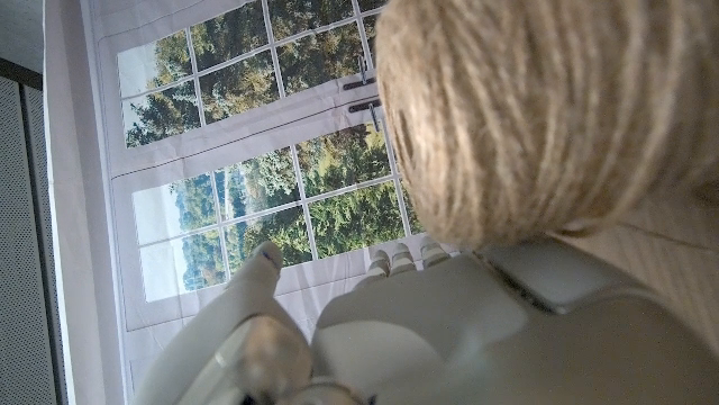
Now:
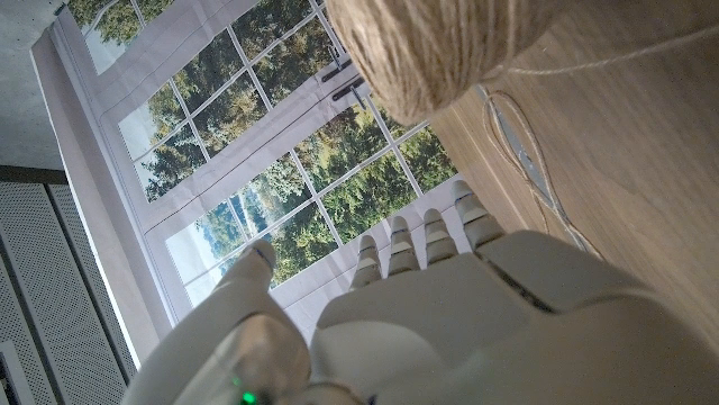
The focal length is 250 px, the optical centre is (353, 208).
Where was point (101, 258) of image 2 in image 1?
[56, 188]
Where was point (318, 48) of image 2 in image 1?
[348, 54]
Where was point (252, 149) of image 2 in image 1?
[252, 130]
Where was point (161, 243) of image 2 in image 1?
[127, 194]
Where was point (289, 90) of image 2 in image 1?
[307, 85]
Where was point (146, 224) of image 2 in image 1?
[117, 169]
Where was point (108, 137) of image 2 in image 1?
[102, 64]
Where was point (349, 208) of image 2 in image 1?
[335, 224]
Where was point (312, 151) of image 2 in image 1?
[314, 154]
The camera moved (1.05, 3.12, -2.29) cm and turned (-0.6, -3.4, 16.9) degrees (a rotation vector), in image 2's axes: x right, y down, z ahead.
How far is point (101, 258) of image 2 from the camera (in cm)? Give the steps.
Match in image 1: (56, 188)
Lens distortion: small
Corrected for the turn = (56, 188) rotated by (0.6, 3.4, -16.9) degrees = (96, 266)
Disparity in y = 266 - 258 = 8 px, too small to triangulate
Depth by eye: about 66.9 cm
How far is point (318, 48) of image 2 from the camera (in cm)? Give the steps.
Match in image 1: (348, 54)
Lens distortion: small, but non-square pixels can throw off triangulation
Depth by eye: about 56.2 cm
